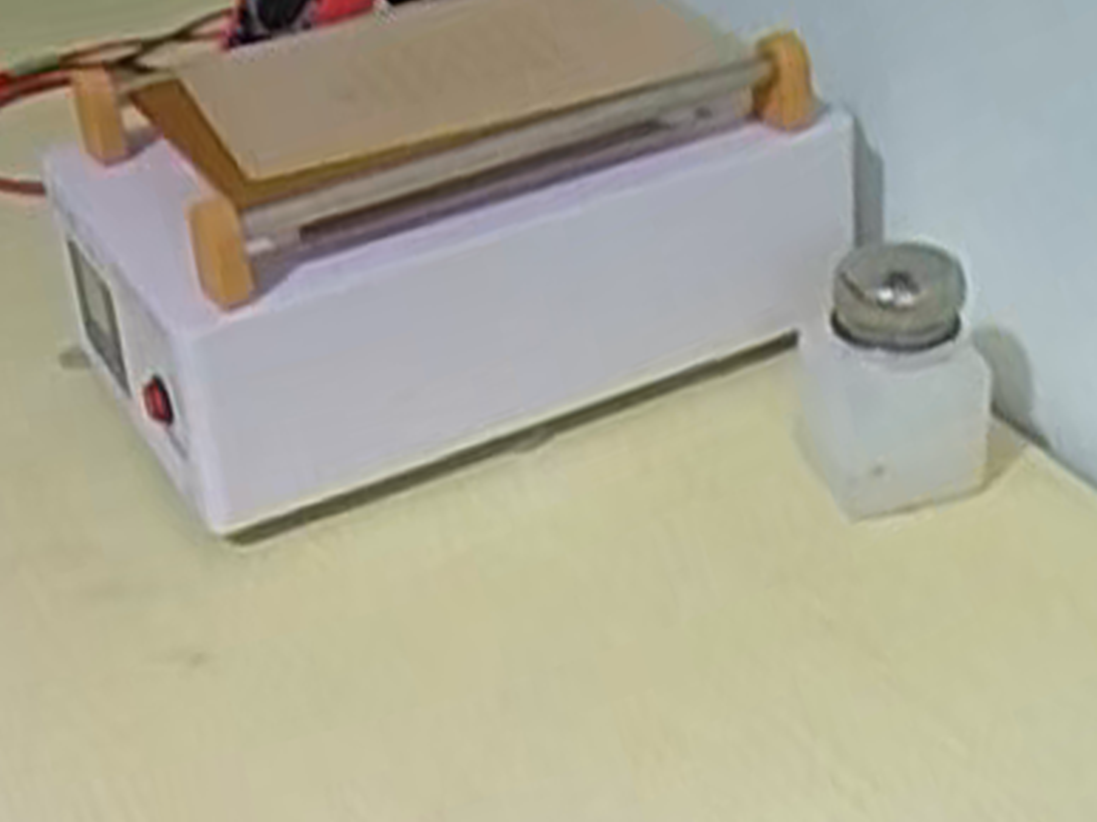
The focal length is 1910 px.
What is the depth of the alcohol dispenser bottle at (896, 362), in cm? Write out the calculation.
Edge pixels: (895, 240), (895, 514)
True size ~ 8.9 cm
Size in the image = 514 - 240 = 274 px
Distance = focal length * true size / size in the image = 1910 * 8.9 / 274 = 62.0 cm
